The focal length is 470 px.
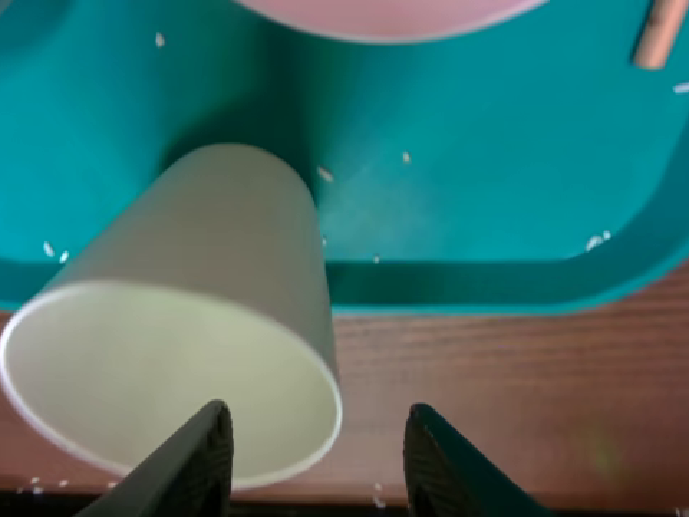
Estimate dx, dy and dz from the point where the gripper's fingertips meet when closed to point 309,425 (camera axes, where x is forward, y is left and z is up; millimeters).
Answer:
(19, 3, -7)

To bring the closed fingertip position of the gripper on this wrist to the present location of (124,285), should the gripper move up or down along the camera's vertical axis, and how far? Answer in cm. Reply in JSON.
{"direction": "up", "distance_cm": 3.0}

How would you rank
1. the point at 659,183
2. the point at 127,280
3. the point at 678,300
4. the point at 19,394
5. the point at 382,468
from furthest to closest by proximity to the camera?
the point at 382,468
the point at 678,300
the point at 659,183
the point at 19,394
the point at 127,280

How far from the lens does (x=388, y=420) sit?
0.835ft

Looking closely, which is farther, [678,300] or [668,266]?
[678,300]

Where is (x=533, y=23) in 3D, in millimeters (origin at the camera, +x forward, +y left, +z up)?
(133, -53, 66)

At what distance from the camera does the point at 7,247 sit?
0.181 meters

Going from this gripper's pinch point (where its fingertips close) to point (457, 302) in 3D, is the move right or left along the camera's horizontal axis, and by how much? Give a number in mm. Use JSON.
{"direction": "right", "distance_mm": 48}

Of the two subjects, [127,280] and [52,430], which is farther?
[52,430]

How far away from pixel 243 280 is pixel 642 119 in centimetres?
13.5

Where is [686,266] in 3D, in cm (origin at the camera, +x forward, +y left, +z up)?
(18.8, -13.3, -0.3)

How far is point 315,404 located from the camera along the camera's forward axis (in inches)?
4.43

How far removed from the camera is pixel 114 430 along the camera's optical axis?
122mm

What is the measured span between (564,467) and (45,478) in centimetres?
33.4

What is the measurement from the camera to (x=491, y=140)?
6.05 inches

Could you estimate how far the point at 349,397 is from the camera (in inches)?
9.59

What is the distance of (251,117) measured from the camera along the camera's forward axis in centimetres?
14.9

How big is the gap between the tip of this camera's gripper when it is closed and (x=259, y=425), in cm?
3.6

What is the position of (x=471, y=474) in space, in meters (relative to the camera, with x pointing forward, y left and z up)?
(0.065, -0.017, -0.030)

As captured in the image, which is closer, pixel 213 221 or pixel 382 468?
pixel 213 221

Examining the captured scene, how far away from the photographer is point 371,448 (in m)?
0.271

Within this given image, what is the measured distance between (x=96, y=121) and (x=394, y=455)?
0.232 meters

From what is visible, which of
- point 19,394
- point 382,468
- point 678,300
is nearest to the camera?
point 19,394

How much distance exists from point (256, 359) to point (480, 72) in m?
0.108

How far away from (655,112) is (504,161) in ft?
0.149

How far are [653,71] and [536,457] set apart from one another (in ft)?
0.705

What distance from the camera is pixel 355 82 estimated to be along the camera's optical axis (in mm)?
142
